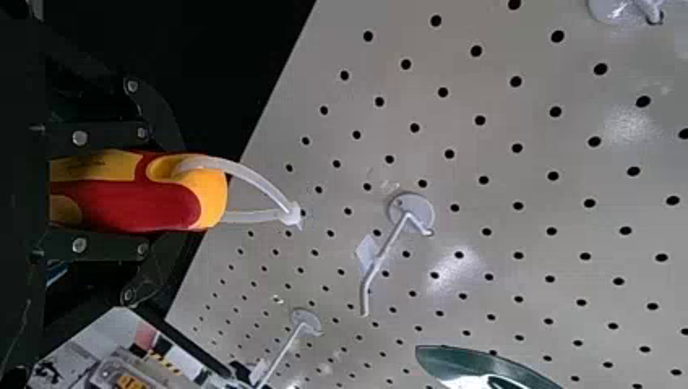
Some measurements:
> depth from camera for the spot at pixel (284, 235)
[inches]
about 12.5 in
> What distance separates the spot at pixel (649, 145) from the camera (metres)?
about 0.196 m
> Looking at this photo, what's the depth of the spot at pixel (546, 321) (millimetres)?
about 271 mm
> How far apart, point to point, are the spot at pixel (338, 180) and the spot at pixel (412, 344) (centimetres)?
about 17.7 cm
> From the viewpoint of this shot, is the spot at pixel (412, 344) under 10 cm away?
no
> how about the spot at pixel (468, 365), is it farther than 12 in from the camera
no
